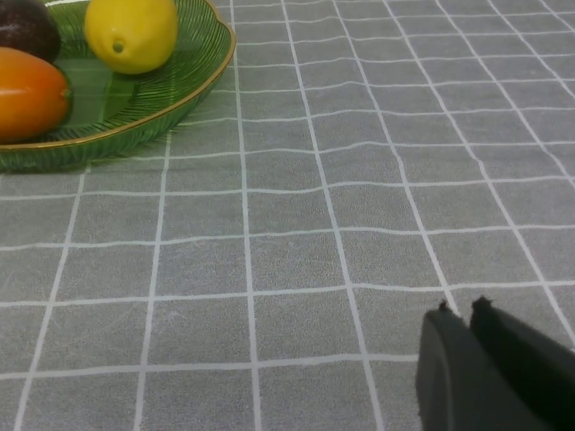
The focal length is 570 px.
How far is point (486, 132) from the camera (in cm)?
38.8
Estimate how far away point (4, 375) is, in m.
0.254
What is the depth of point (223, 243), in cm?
31.3
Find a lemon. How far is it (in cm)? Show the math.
Pixel: (130, 15)
Edges: (84, 25), (177, 25)
Size in the image = 177 - 84 = 93 px
True size ~ 6.7 cm
Distance = focal length * true size / size in the image = 570 * 6.7 / 93 = 41.1 cm
